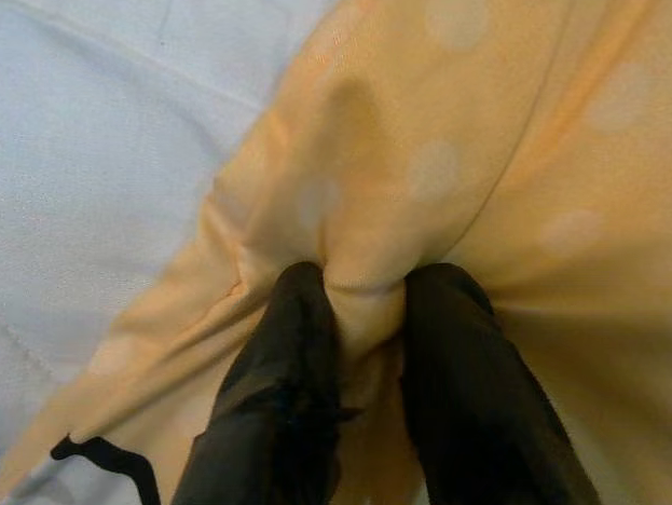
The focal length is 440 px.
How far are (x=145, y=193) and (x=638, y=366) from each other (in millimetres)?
105

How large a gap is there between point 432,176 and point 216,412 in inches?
1.94

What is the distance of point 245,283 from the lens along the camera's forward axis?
0.09 meters

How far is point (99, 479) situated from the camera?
4.20 inches

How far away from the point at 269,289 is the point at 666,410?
77mm

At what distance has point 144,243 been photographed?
0.11 meters

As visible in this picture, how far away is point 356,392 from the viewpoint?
3.25 inches

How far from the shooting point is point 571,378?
0.279 ft

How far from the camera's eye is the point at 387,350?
83 millimetres

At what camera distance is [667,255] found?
0.07 m

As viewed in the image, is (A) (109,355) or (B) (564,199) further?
(A) (109,355)

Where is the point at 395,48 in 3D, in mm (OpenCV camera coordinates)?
(9, -32, 68)

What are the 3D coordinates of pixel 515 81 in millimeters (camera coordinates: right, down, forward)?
(29, -27, 69)

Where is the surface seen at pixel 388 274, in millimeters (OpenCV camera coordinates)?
(9, 4, 76)

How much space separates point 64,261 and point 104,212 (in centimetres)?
2.0

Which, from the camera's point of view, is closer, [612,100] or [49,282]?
[612,100]

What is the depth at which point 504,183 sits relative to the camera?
7.5 centimetres

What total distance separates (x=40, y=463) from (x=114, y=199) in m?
0.06

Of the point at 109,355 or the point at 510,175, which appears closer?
the point at 510,175

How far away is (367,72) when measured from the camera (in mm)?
69

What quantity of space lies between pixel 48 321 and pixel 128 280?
0.82 inches
